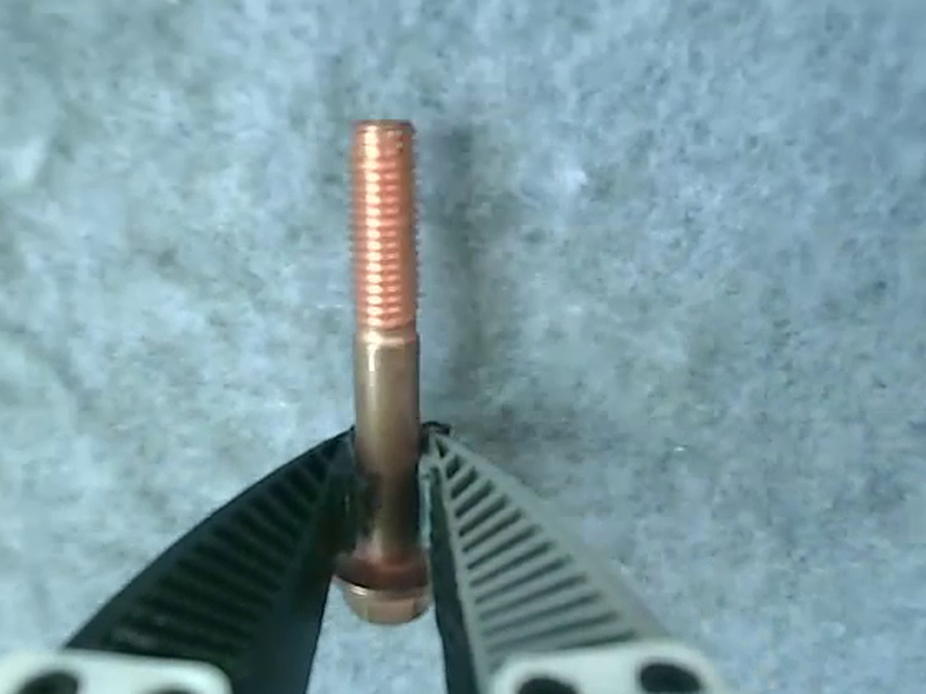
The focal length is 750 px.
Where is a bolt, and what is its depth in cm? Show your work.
Pixel: (381, 313)
Edges: (367, 121), (385, 623)
Apparent span = sqrt((385 - 367)^2 + (623 - 121)^2) = 502 px
Actual span ≈ 7.8 cm
Distance from the camera = focal length * actual span / apparent span = 750 * 7.8 / 502 = 11.7 cm
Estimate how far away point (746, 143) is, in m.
0.111
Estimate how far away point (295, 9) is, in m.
0.103
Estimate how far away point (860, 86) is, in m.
0.108
